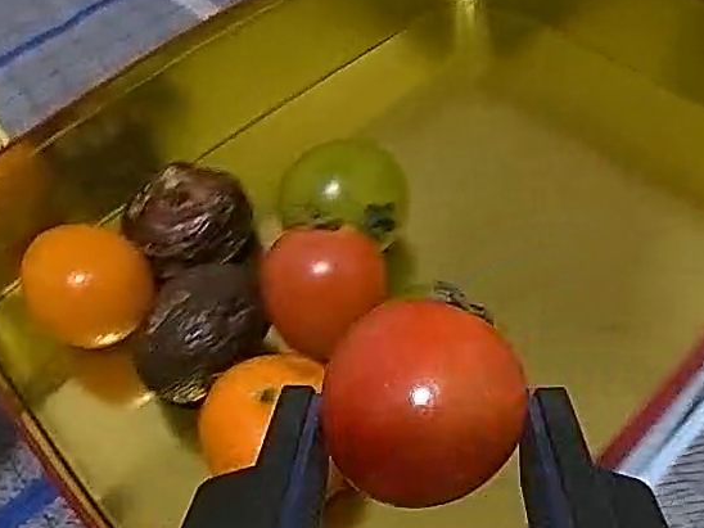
[request] For a two-finger grasp, how wide is the red tomato located at (422, 411)?
A. 0.6 inches B. 0.1 inches C. 1.1 inches D. 0.3 inches
[reply] C.
[request] What's the depth of the red tomato located at (422, 411) in this frame?
A. 2.6 inches B. 6.4 inches C. 4.1 inches
[reply] C.
[request] distance camera the dark brown wrinkled fruit located at (207, 324)
A. 7.3 inches B. 12.8 inches C. 4.2 inches
[reply] A.
